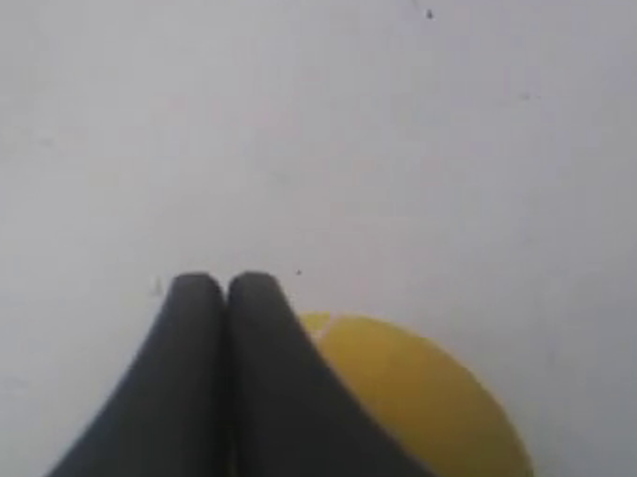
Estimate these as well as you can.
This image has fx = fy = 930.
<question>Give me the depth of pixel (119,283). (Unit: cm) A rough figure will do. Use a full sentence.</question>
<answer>Along the camera's viewing axis, pixel (119,283) is 19 cm out.</answer>
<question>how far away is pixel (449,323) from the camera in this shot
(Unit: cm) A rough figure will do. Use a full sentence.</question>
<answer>Looking through the camera, pixel (449,323) is about 19 cm away.</answer>
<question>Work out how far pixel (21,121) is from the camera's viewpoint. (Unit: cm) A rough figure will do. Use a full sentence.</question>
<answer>From the viewpoint of this photo, pixel (21,121) is 20 cm away.</answer>
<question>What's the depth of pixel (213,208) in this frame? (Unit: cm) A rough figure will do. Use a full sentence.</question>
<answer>The camera sees pixel (213,208) at a depth of 19 cm.</answer>
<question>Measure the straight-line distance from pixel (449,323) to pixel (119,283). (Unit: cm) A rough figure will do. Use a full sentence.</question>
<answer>The distance from pixel (449,323) to pixel (119,283) is 7 cm.</answer>
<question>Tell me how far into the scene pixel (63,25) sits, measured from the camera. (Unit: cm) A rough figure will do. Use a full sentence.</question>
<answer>Pixel (63,25) lies at roughly 21 cm from the camera.</answer>
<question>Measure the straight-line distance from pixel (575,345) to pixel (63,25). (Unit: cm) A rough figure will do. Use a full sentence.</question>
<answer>The 3D distance between pixel (575,345) and pixel (63,25) comes to 13 cm.</answer>
